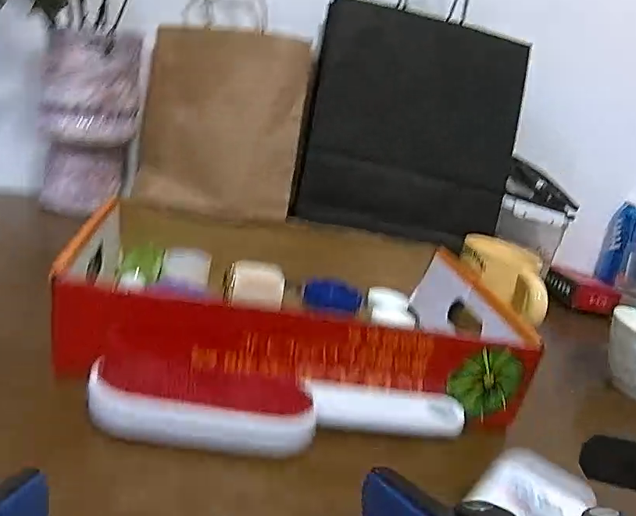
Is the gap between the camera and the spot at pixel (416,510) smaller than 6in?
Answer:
yes
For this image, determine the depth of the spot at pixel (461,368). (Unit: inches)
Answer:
Maybe 14.9in.
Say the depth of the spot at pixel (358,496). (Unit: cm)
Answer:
Its depth is about 30.0cm.
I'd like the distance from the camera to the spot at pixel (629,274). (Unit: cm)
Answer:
That's 78.6cm.
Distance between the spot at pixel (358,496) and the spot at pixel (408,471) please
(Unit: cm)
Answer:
Straight line: 4.5cm.
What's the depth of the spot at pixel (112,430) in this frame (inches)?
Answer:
Somewhere near 11.6in.
